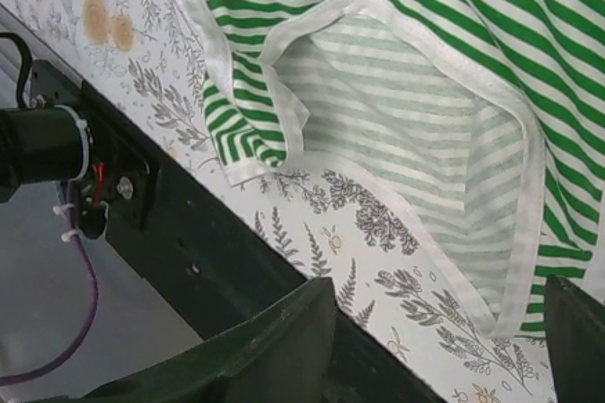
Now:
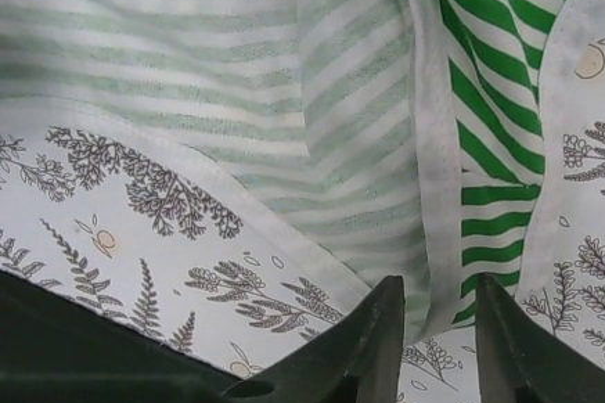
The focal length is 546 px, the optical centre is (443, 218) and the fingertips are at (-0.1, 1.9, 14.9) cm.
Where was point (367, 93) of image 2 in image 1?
[499, 179]
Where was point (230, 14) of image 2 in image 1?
[437, 123]
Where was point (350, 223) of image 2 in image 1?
[477, 256]
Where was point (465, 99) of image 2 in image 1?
[552, 191]
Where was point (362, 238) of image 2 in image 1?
[481, 267]
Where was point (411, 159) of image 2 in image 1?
[514, 222]
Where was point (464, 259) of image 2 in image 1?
[533, 290]
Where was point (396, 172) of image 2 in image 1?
[507, 229]
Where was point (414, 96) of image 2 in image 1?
[519, 185]
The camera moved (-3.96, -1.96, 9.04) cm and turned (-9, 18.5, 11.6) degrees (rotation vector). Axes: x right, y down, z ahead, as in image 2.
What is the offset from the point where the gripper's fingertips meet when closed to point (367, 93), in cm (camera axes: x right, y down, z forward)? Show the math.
In image 1: (499, 179)
Lens distortion: small
With the camera's turn undone = (499, 179) rotated by (9, -18.5, -11.6) degrees = (302, 96)
Parallax in x = 302 - 367 = -65 px
Pixels from centre = 302 - 443 = -141 px
Depth = (focal length × move right - pixels from centre × move ahead) / parallax = (546 × (-3.96) - (-141) × 9.04) / (-65) = (-2162.16 - (-1274.64)) / (-65) = -887.52 / (-65) = 13.7 cm
Right of the camera = (x - centre x) × depth / focal length = (367 - 443) × 13.7 / 546 = -1.9 cm
Down from the camera = (y - centre y) × depth / focal length = (93 - 218) × 13.7 / 546 = -3.1 cm
Offset = (right, down, depth) - fingertips = (-1.9, -3.1, 13.7) - (-0.1, 1.9, 14.9) = (-1.8, -5.0, -1.2) cm
If I closed now, would that point be between the fingertips? no
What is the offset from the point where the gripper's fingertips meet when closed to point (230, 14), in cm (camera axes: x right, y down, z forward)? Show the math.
In image 1: (437, 123)
Lens distortion: small, but there's too little parallax to triangulate reliably
Depth by eye ≈ 15.3 cm
Right of the camera = (x - centre x) × depth / focal length = (230 - 443) × 15.3 / 546 = -6.0 cm
Down from the camera = (y - centre y) × depth / focal length = (14 - 218) × 15.3 / 546 = -5.7 cm
Offset = (right, down, depth) - fingertips = (-6.0, -5.7, 15.3) - (-0.1, 1.9, 14.9) = (-5.9, -7.6, 0.4) cm
If I closed now, would that point be between the fingertips? no
